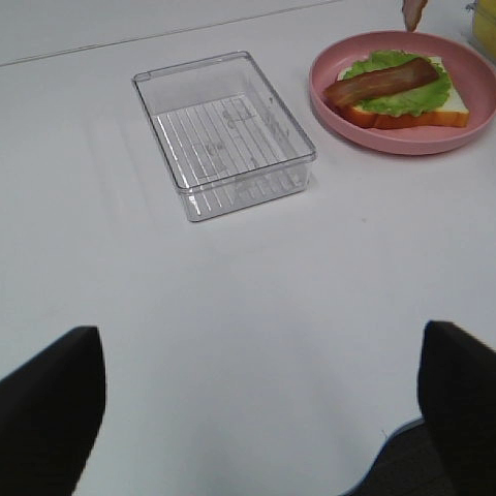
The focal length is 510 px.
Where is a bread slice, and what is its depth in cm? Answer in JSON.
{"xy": [452, 114], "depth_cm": 54.1}
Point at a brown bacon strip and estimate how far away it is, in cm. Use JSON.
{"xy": [414, 72], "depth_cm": 56.6}
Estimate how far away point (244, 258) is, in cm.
44.6
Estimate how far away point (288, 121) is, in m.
0.503
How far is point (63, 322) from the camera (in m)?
0.405
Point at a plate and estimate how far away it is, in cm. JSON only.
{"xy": [476, 83], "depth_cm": 58.2}
